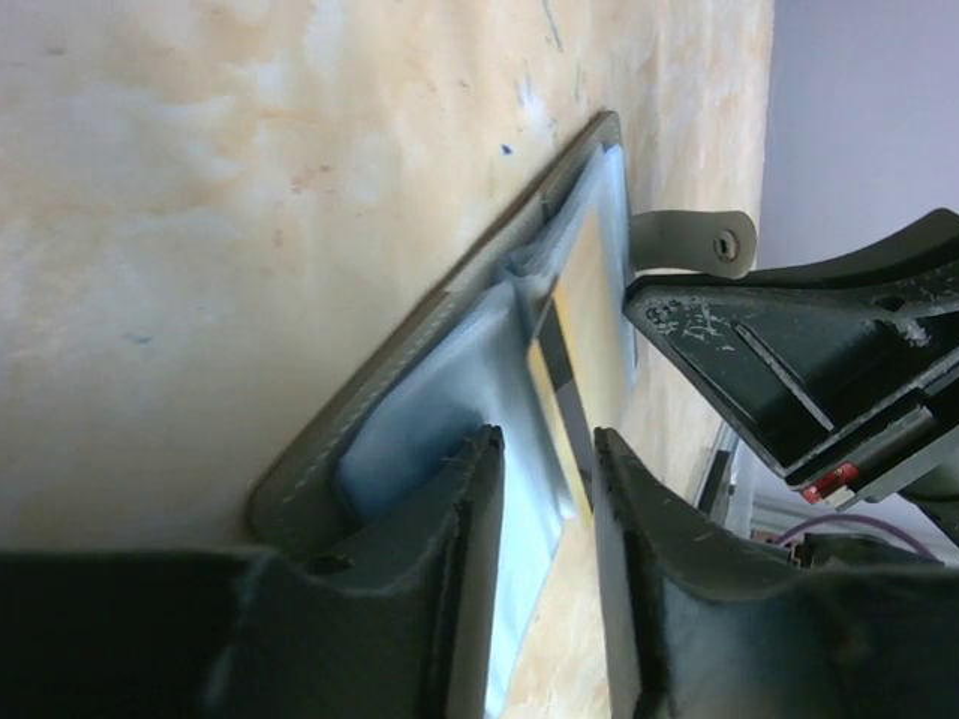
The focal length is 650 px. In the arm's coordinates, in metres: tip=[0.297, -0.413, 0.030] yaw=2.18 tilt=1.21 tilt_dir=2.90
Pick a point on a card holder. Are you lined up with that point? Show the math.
Card holder: at (417, 397)
Going straight down, the gripper lands at: (476, 431)
Gap right in the picture ≈ -0.030 m
Gap up in the picture ≈ 0.016 m
Picture right, in the arm's axes = (cos(yaw), sin(yaw)) = (cos(2.18), sin(2.18)) = (-0.572, 0.820)
Picture up, in the arm's axes = (-sin(yaw), cos(yaw)) = (-0.820, -0.572)
Move = gap right × picture right + gap up × picture up = -0.030 × (-0.572, 0.820) + 0.016 × (-0.820, -0.572) = (0.004, -0.034) m
Target = tip + move = (0.297, -0.413) + (0.004, -0.034) = (0.301, -0.447) m
Distance to move = √(0.004² + (-0.034)²) = 0.034 m
Lined up (within 0.02 m)? 0.034 ≥ 0.02, so no
